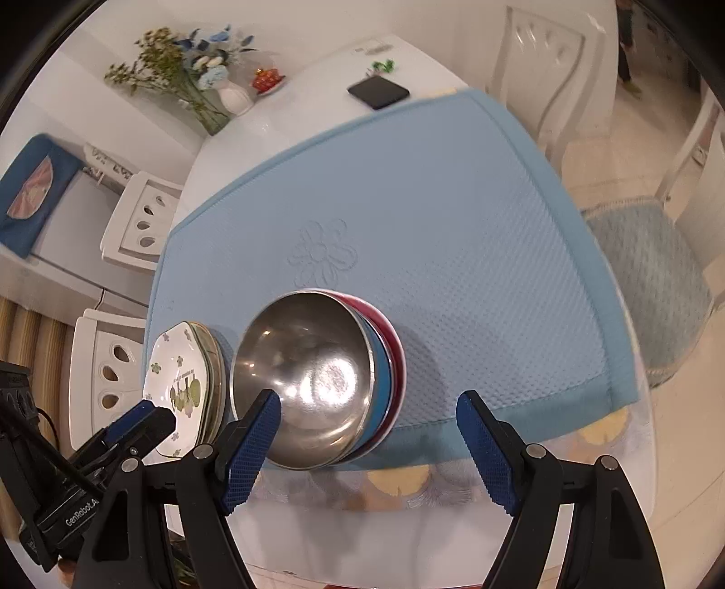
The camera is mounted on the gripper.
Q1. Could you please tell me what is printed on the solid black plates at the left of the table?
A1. The top plate is white, with a green plant-like print.

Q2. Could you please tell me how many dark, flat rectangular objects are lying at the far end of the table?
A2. There is one dark, flat rectangular object there.

Q3. Check the photo: how much farther is the point at [277, 469] than the steel bowl at [312, 379]?
A3. Around 5.9 cm.

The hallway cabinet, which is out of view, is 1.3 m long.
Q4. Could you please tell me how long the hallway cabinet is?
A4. The hallway cabinet is 1.3 m long.

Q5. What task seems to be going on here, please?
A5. Stacking or handling tableware

Q6. depth of the blue mat at [453, 227]
A6. Around 26.3 cm.

Q7. In this picture, how far from the camera is the blue bowl at [383, 374]?
A7. Around 15.5 cm.

